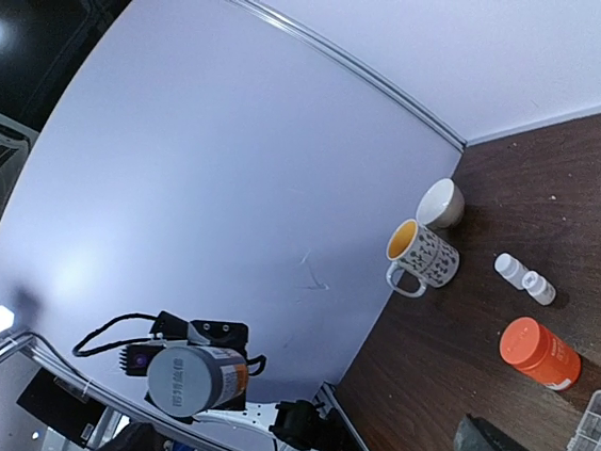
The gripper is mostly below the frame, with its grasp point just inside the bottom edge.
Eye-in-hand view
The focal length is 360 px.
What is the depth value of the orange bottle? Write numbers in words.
Thirty centimetres.

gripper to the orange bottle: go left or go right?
Right.

